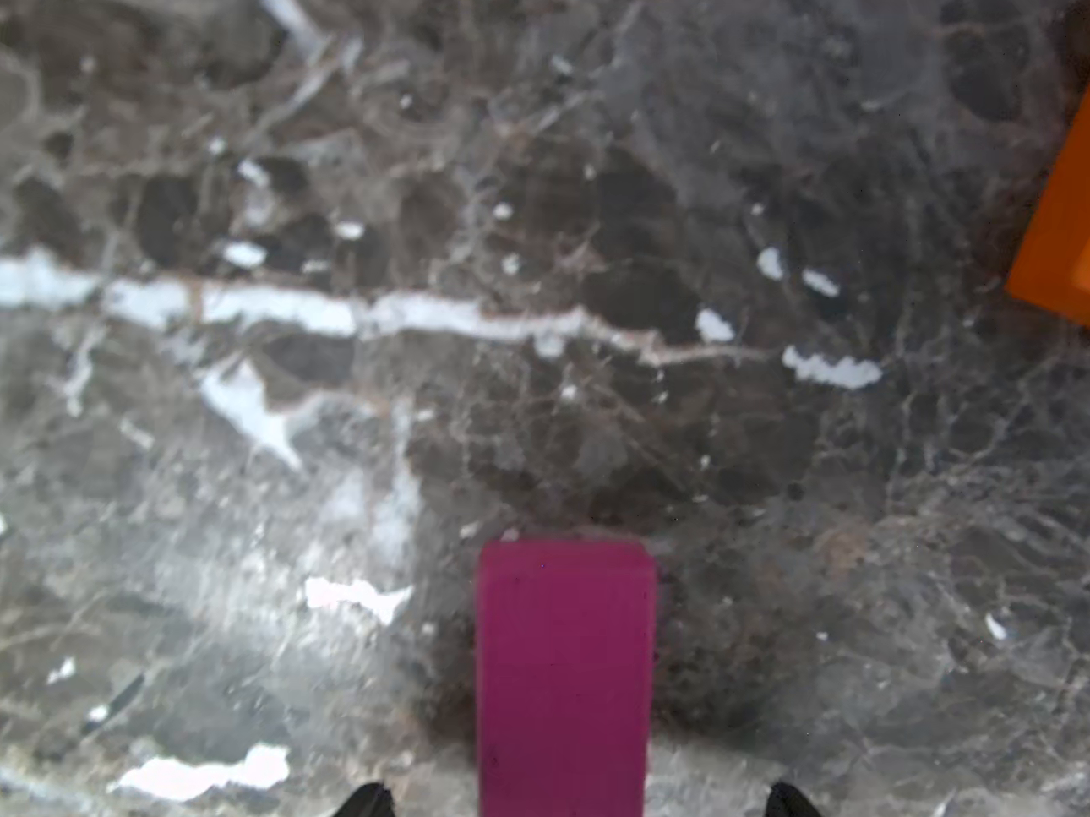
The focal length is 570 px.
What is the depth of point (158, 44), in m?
0.083
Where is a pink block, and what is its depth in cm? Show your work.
Position in the image: (565, 596)
Edges: (477, 726), (648, 726)
Span in pixels = 648 − 477 = 171 px
Actual span ≈ 2.8 cm
Depth = focal length × actual span / span in pixels = 570 × 2.8 / 171 = 9.3 cm
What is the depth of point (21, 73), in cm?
8.3
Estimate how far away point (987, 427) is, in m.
0.104
